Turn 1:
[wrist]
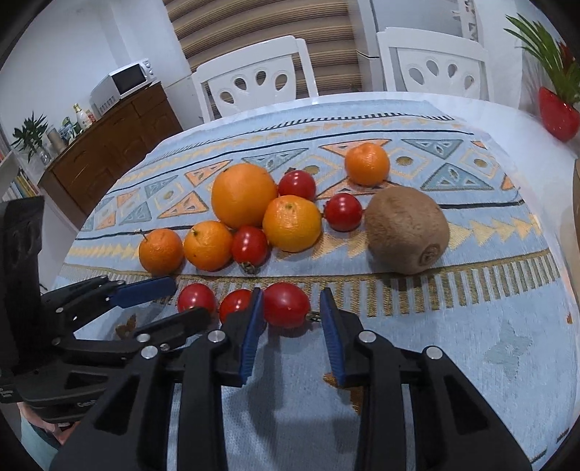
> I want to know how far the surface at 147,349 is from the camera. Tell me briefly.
About 65 mm from the camera.
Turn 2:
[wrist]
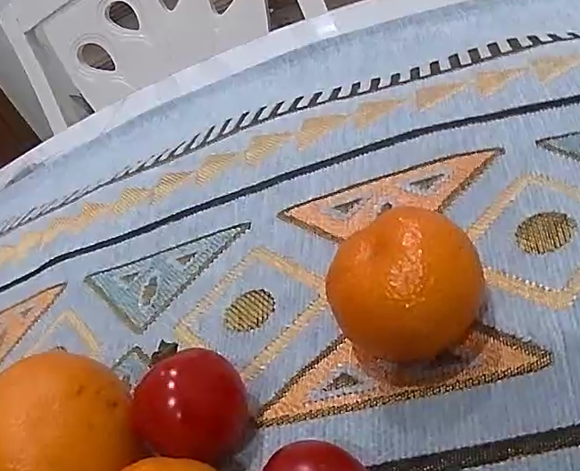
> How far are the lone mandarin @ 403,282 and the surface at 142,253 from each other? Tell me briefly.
Around 149 mm.
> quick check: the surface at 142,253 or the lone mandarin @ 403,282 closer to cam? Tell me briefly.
Closer: the lone mandarin @ 403,282
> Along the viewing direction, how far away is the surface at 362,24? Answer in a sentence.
It's about 385 mm away.
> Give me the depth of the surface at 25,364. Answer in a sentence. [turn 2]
Its depth is about 148 mm.
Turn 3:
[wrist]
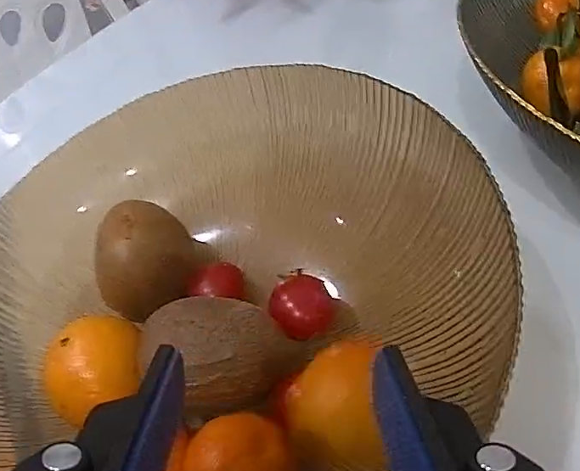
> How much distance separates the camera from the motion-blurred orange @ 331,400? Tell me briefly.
Around 165 mm.
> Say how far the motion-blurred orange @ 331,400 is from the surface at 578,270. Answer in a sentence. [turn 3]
I'd say 141 mm.
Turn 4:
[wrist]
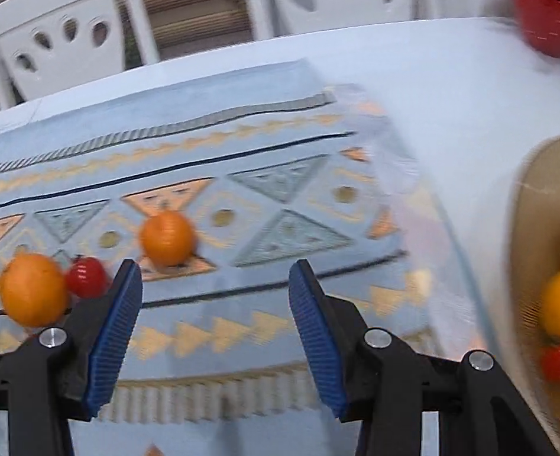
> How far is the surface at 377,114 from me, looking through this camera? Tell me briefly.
356 mm from the camera.
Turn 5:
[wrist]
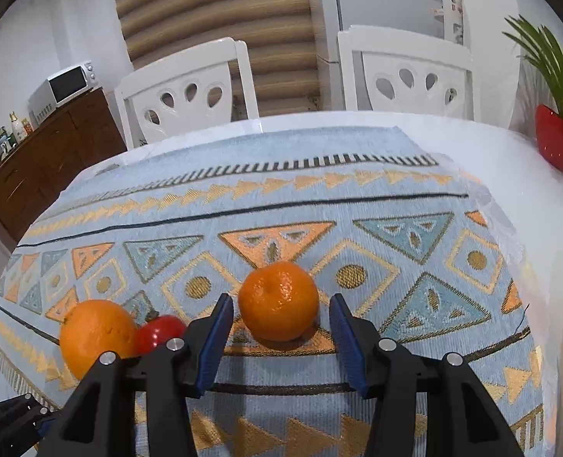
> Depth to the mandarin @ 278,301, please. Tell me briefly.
Roughly 108 mm from the viewpoint.
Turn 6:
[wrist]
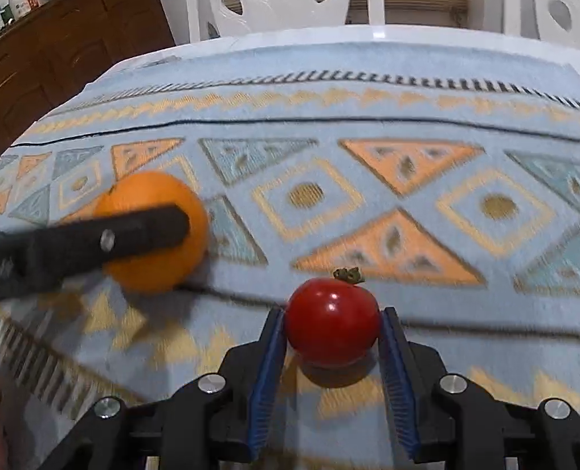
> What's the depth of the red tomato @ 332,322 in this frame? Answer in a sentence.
It's 104 mm away.
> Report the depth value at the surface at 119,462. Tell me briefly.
56 mm from the camera.
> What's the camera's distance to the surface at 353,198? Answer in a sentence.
The camera is 180 mm from the surface at 353,198.
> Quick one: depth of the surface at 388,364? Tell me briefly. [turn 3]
Looks like 110 mm.
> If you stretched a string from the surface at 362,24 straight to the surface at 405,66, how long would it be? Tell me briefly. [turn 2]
About 116 mm apart.
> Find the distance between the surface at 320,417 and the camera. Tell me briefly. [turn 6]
About 119 mm from the camera.
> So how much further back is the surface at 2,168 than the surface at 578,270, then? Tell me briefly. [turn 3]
Approximately 231 mm.
